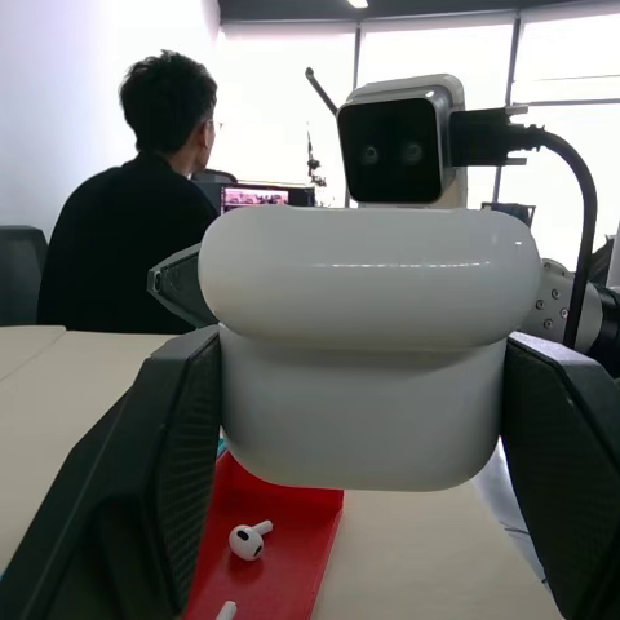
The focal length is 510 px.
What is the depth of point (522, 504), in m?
0.085
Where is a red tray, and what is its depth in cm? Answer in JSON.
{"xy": [274, 587], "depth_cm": 29.1}
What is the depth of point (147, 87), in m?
0.946
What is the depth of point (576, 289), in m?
0.227
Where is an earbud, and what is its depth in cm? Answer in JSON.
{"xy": [244, 539], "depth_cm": 31.0}
